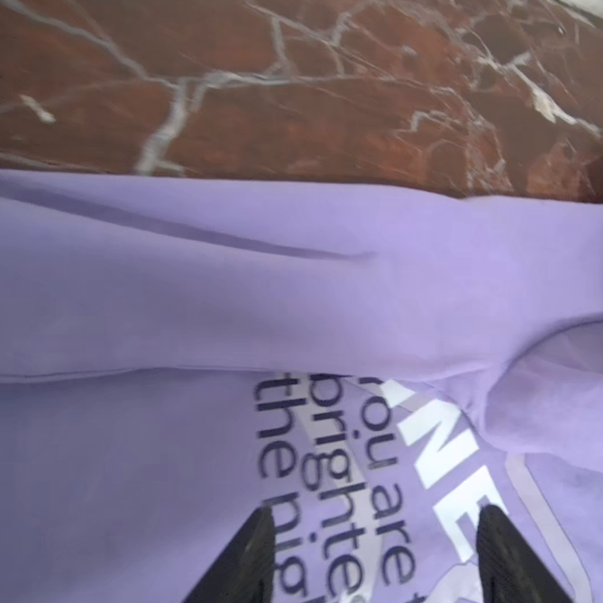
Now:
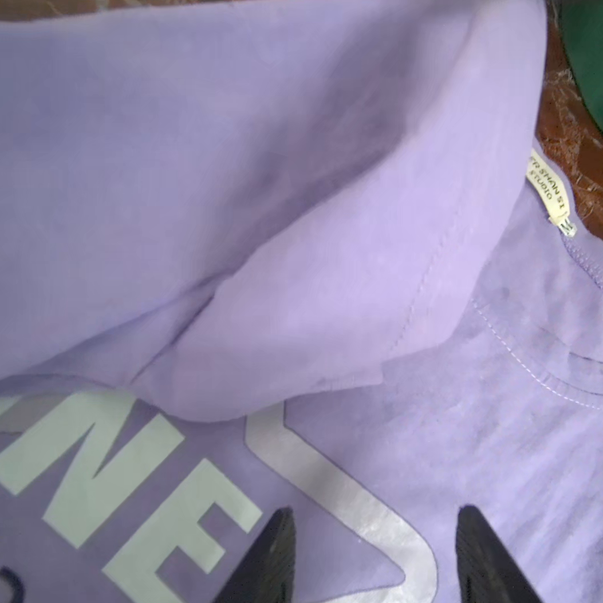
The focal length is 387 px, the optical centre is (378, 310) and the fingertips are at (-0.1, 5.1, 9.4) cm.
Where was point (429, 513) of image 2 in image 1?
[593, 560]
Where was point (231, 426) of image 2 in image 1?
[499, 453]
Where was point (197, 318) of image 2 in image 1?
[502, 381]
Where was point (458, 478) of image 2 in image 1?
out of view
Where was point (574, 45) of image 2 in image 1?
out of view
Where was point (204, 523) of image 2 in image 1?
[479, 504]
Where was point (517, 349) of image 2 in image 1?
out of view
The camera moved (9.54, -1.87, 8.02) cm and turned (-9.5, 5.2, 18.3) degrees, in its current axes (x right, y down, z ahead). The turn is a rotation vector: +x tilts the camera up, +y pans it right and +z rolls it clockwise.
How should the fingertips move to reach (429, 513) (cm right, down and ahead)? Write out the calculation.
Same point in image 1: (593, 560)
Lens distortion: small
Without the rotation = (593, 560) rotated by (9.5, -5.2, -18.3) degrees = (586, 406)
Parallax in x = 586 − 429 = 157 px
Pixels from centre = 586 − 378 = 208 px
Depth = (focal length × move right − pixels from centre × move ahead) ÷ parallax = (387 × 9.54 − 208 × 8.02) ÷ 157 = (3691.98 − 1668.16) ÷ 157 = 2023.82 ÷ 157 = 12.9 cm
Right of the camera ≈ 1.7 cm
Down from the camera ≈ 6.3 cm
Offset = (right, down, depth) − fingertips = (1.7, 6.3, 12.9) − (-0.1, 5.1, 9.4) = (1.8, 1.2, 3.5) cm
Is that point where the fingertips would close? no
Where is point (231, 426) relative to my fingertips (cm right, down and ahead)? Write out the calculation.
Same point in image 1: (499, 453)
Lens distortion: small
Without the rotation = (499, 453) rotated by (9.5, -5.2, -18.3) degrees = (484, 346)
Parallax in x = 484 − 231 = 253 px
Pixels from centre = 484 − 378 = 106 px
Depth = (focal length × move right − pixels from centre × move ahead) ÷ parallax = (387 × 9.54 − 106 × 8.02) ÷ 253 = (3691.98 − 850.12) ÷ 253 = 2841.86 ÷ 253 = 11.2 cm
Right of the camera ≈ -4.3 cm
Down from the camera ≈ 3.2 cm
Offset = (right, down, depth) − fingertips = (-4.3, 3.2, 11.2) − (-0.1, 5.1, 9.4) = (-4.2, -1.9, 1.8) cm
Is that point where the fingertips would close? no
